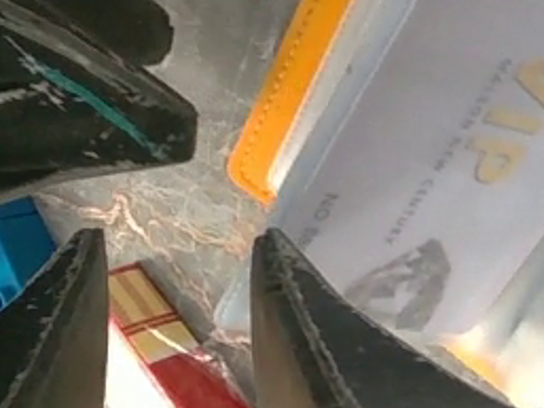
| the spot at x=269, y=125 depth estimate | 0.22 metres |
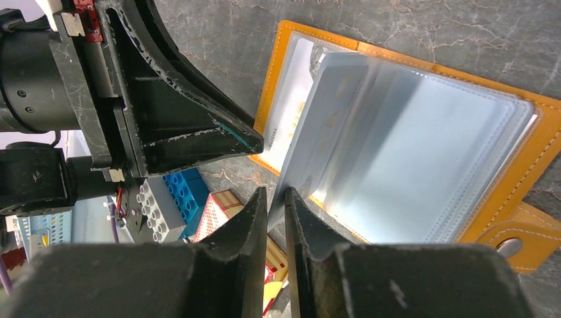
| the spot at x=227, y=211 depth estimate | 0.24 metres |
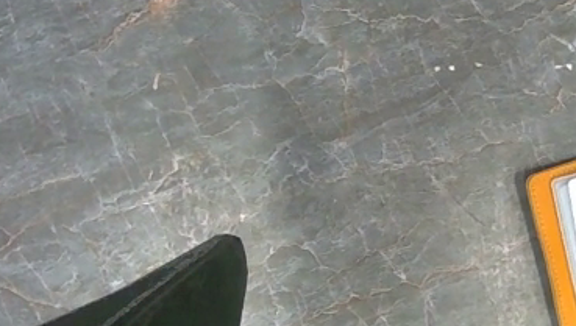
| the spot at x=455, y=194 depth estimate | 0.32 metres |
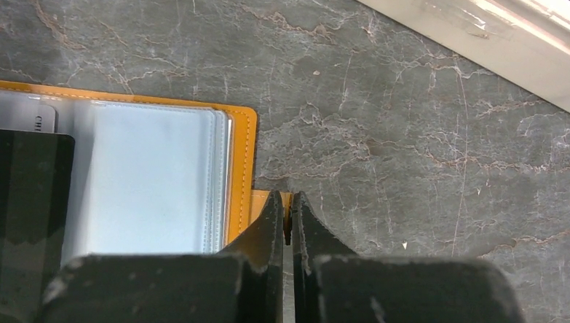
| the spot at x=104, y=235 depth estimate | 0.14 metres |
